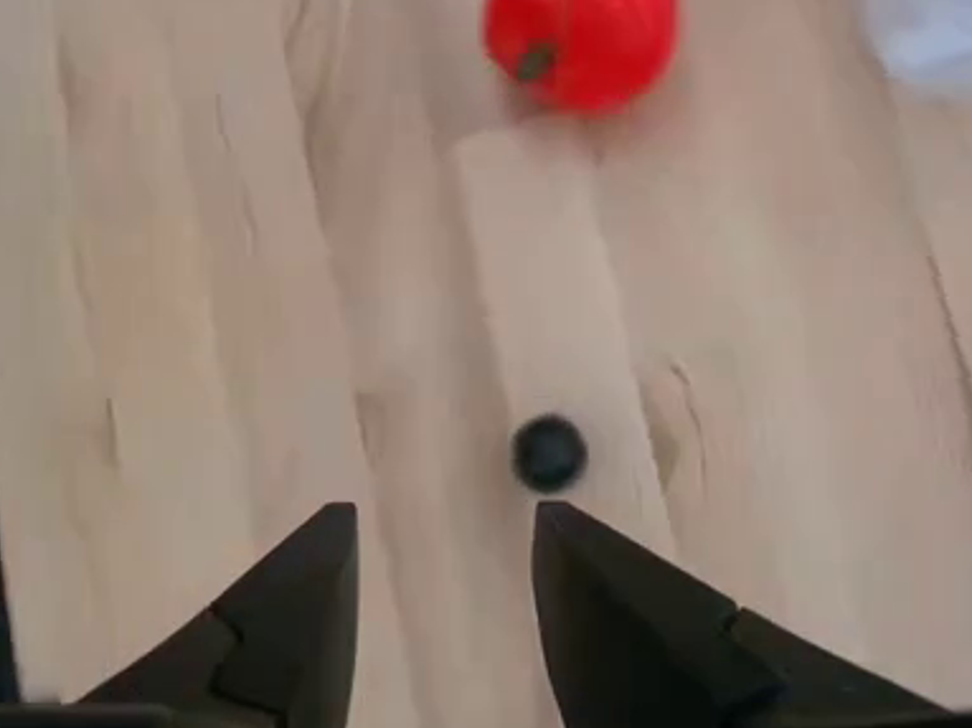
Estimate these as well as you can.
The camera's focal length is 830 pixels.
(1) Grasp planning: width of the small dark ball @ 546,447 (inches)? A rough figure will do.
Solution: 1 inch
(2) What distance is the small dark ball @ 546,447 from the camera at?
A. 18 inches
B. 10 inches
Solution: B
